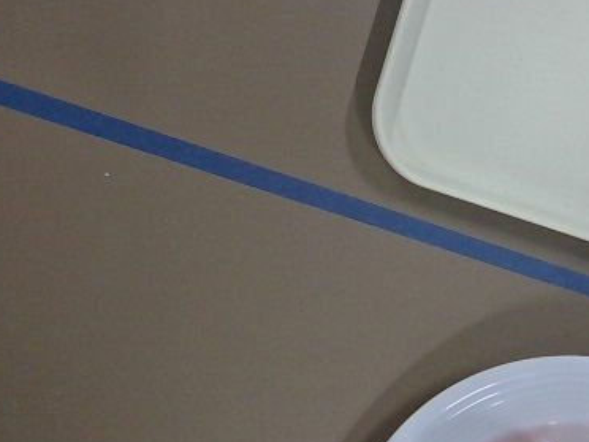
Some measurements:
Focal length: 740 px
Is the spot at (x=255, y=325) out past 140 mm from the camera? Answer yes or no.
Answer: Yes.
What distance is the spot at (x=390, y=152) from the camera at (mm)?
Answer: 335 mm.
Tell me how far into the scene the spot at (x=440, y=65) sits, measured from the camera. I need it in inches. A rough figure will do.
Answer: 14 in.
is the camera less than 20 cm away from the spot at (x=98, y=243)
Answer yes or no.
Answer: No.
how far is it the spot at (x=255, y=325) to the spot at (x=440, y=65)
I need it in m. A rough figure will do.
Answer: 0.15 m.
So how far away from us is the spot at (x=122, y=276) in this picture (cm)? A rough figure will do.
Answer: 32 cm.
